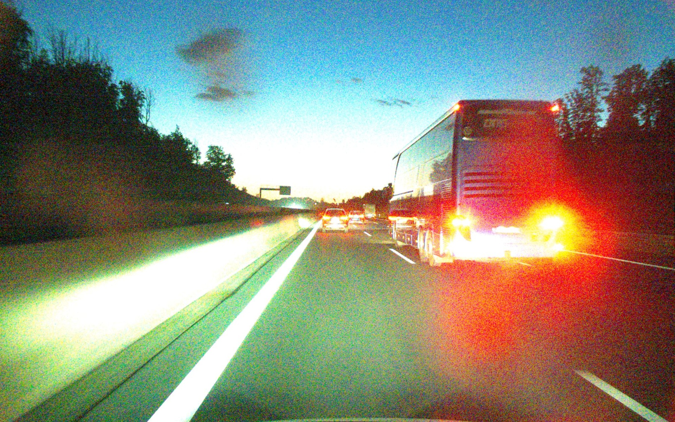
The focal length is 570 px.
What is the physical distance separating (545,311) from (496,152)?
160 inches

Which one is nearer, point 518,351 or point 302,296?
point 518,351

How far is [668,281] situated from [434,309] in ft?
24.0

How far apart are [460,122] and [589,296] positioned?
4.51 meters

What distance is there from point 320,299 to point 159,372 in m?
4.52

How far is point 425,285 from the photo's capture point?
11545mm

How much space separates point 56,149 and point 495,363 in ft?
241

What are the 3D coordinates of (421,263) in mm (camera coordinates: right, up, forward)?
(2257, -1527, 16329)

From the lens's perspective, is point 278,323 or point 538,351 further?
point 278,323

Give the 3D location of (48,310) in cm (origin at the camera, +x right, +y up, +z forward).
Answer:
(-257, -85, 495)

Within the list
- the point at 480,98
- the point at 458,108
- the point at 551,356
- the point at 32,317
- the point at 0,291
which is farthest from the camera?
the point at 458,108

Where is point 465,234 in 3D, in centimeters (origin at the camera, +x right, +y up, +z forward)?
(262, -55, 1218)

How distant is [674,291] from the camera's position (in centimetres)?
1129

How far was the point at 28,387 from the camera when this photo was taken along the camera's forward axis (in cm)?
431

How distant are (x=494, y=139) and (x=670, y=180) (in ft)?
222

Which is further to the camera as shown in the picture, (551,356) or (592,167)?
(592,167)

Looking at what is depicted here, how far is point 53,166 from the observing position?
199 feet

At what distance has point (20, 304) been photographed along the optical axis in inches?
176

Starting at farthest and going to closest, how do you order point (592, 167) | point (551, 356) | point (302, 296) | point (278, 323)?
point (592, 167) → point (302, 296) → point (278, 323) → point (551, 356)

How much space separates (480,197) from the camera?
39.0ft

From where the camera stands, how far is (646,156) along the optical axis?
7234 centimetres

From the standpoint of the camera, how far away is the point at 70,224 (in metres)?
8.98

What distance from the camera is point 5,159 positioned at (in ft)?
171
